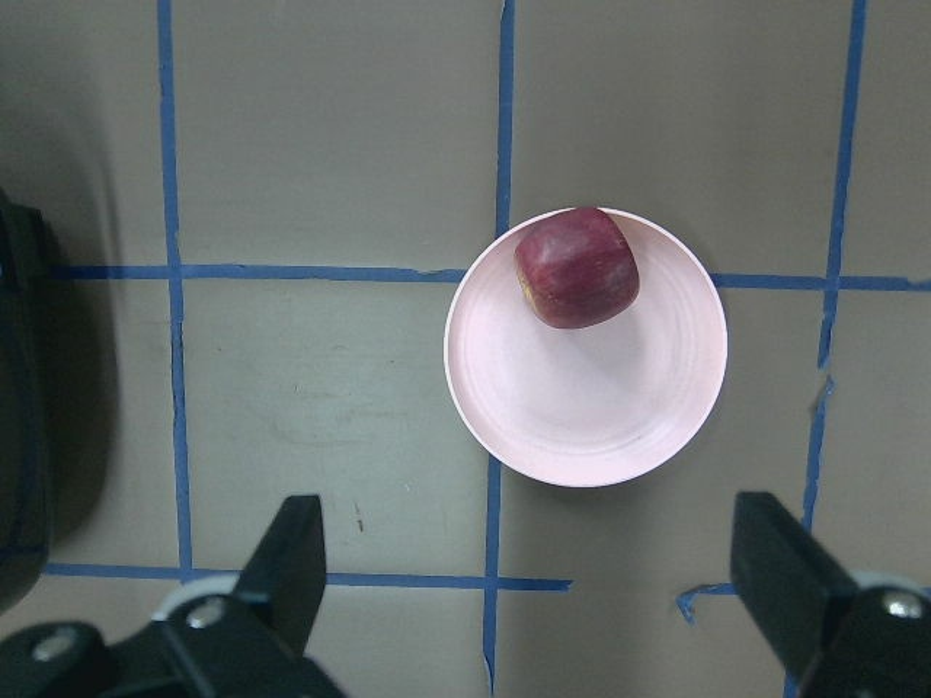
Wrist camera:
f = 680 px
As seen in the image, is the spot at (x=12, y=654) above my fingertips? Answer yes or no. No.
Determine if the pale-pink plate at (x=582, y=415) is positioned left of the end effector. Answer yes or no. No.
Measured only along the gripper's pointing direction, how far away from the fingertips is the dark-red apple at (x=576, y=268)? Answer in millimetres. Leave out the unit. 270
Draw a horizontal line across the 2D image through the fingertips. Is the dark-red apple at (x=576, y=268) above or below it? Above.
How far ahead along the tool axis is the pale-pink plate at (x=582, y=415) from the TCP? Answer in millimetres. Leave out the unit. 336
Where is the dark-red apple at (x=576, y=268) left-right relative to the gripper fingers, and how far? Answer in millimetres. right by 43
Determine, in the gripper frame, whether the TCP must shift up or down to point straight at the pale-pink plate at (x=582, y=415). down
